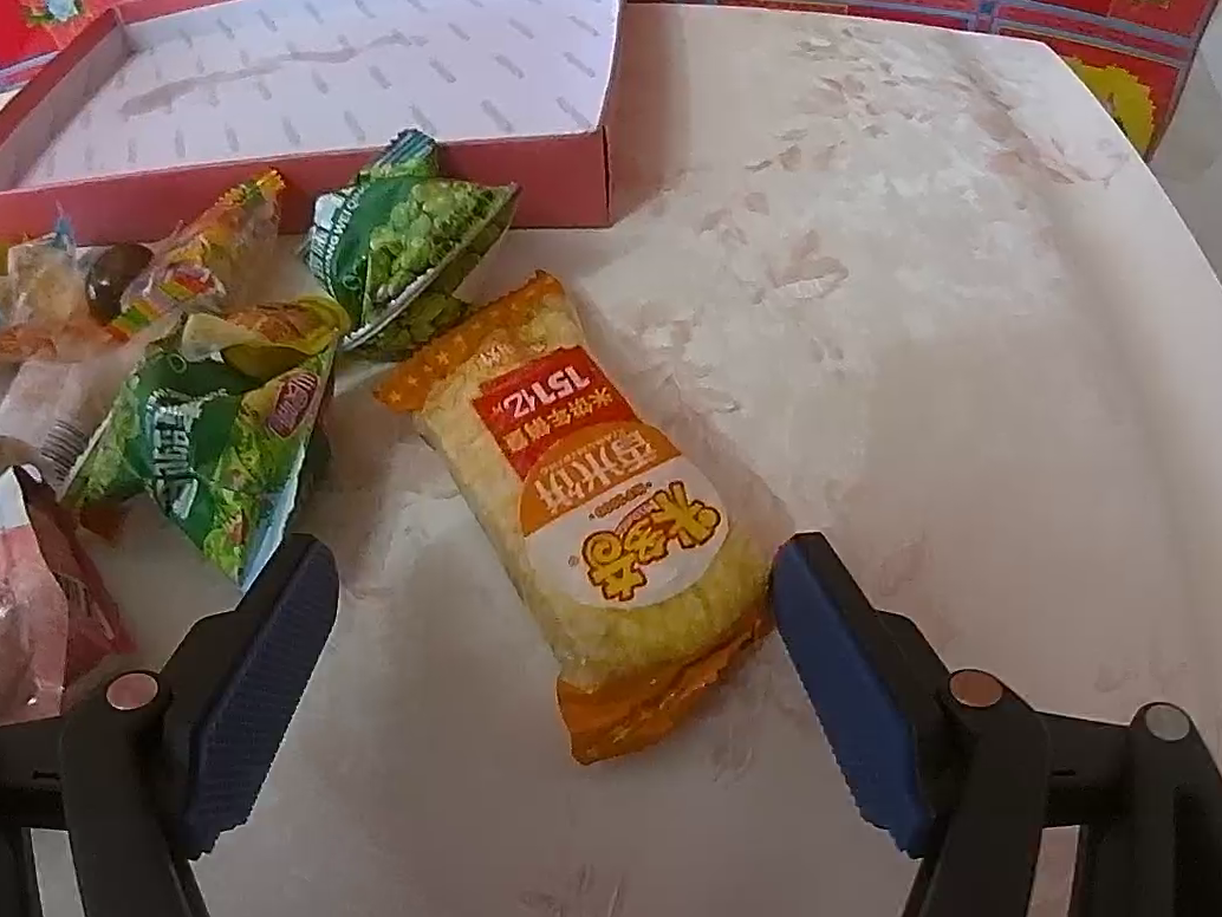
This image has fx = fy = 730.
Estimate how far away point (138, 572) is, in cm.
14.0
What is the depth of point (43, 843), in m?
0.098
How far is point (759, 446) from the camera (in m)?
0.151
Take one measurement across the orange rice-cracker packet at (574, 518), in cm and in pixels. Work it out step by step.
Physical size ≈ 3.7 cm
Endpoints: (502, 558), (687, 457)
Size in the image = √((687 − 502)² + (558 − 457)²) = 211 px
